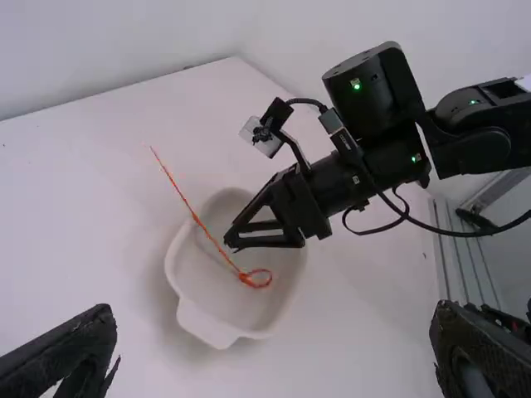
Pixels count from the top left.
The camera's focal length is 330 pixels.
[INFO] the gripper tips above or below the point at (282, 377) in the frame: above
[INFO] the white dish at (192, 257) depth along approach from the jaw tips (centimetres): 24
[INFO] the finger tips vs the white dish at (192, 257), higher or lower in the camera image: lower
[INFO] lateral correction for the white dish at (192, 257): left
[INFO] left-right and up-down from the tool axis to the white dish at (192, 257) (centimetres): 9 left, 15 down
